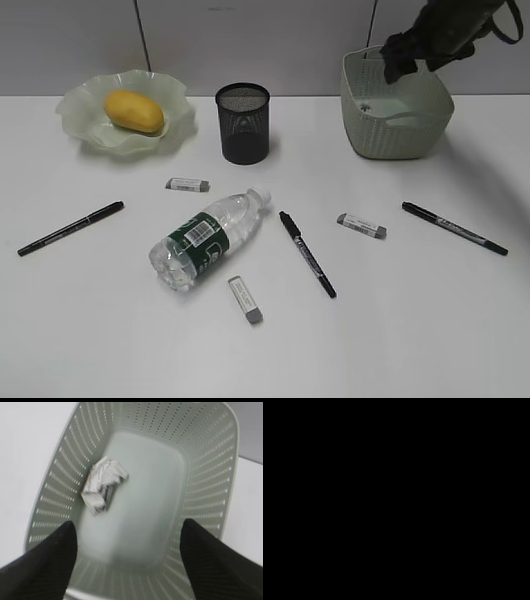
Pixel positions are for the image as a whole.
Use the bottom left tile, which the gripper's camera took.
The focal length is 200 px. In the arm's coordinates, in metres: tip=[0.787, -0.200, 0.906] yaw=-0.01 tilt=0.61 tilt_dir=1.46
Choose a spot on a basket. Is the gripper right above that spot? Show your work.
Basket: at (205, 509)
Where the gripper would land: (121, 533)
Gap right in the picture ≈ 0.081 m
Gap up in the picture ≈ 0.023 m
Picture right, in the arm's axes = (cos(yaw), sin(yaw)) = (cos(-0.01), sin(-0.01)) = (1.000, -0.010)
Picture up, in the arm's axes = (-sin(yaw), cos(yaw)) = (0.010, 1.000)
Move = gap right · picture right + gap up · picture up = 0.081 · (1.000, -0.010) + 0.023 · (0.010, 1.000) = (0.081, 0.022) m
Goal = tip + move = (0.787, -0.200) + (0.081, 0.022) = (0.868, -0.178) m
Length of the move = √(0.081² + 0.022²) = 0.084 m
Lined up (within 0.02 m)? 0.084 ≥ 0.02, so no
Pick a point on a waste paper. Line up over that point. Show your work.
Waste paper: at (103, 484)
Where the gripper would land: (121, 533)
Gap right in the picture ≈ -0.022 m
Gap up in the picture ≈ 0.058 m
Picture right, in the arm's axes = (cos(yaw), sin(yaw)) = (cos(-0.01), sin(-0.01)) = (1.000, -0.010)
Picture up, in the arm's axes = (-sin(yaw), cos(yaw)) = (0.010, 1.000)
Move = gap right · picture right + gap up · picture up = -0.022 · (1.000, -0.010) + 0.058 · (0.010, 1.000) = (-0.021, 0.058) m
Goal = tip + move = (0.787, -0.200) + (-0.021, 0.058) = (0.766, -0.142) m
Length of the move = √((-0.021)² + 0.058²) = 0.062 m
Lined up before the move (within 0.02 m)? 0.062 ≥ 0.02, so no
